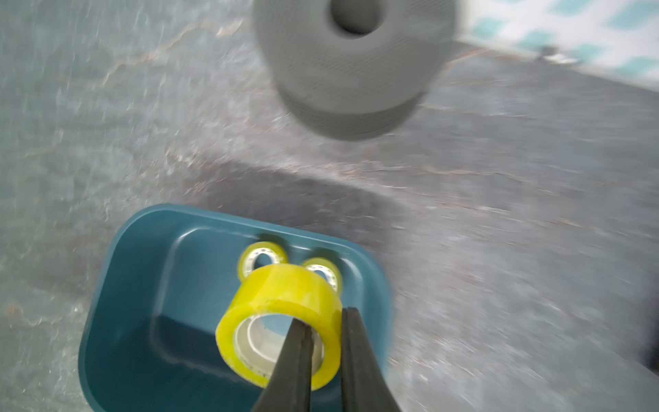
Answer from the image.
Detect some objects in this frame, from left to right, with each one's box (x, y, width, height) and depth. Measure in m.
- teal plastic bin: [79, 205, 313, 207]; 0.254 m
- gray cylindrical roll: [253, 0, 203, 139]; 0.213 m

